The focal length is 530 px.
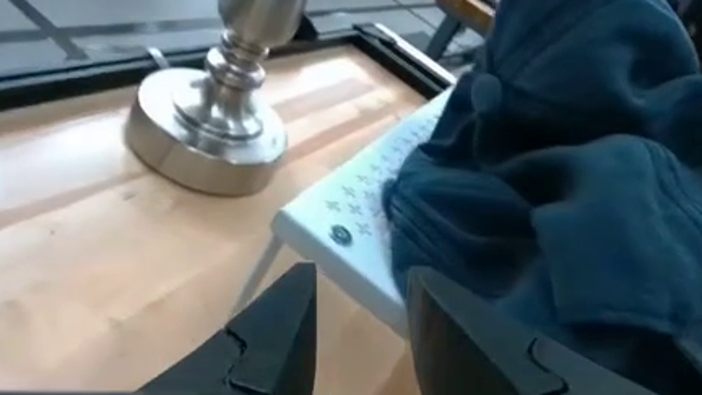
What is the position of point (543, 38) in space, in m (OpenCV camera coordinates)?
(0.074, -0.061, 0.209)

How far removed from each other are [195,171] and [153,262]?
9.1 cm

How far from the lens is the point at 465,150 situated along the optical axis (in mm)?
249

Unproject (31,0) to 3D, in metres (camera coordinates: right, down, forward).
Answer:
(-1.446, -0.891, 2.290)

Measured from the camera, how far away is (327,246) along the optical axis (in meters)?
0.201

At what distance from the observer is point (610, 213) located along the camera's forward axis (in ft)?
0.533

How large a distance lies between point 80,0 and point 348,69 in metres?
2.325

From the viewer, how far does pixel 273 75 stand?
0.621 meters

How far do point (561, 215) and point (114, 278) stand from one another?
25.3 centimetres

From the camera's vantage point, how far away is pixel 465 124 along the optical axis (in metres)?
0.253

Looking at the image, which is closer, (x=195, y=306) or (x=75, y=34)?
(x=195, y=306)

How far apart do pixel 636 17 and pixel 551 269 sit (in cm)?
10.4

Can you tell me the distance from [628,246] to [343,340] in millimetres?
235

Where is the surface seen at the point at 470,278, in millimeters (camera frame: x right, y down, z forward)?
(45, 31, 202)

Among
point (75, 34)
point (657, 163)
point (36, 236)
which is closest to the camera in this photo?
point (657, 163)

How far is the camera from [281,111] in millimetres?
562

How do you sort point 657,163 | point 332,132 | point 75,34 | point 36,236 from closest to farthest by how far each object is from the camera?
point 657,163 → point 36,236 → point 332,132 → point 75,34

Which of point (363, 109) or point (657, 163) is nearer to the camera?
point (657, 163)

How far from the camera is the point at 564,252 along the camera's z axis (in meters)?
0.163

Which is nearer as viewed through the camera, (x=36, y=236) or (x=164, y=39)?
(x=36, y=236)

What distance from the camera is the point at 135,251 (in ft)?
1.084

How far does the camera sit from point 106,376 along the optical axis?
26.1 centimetres
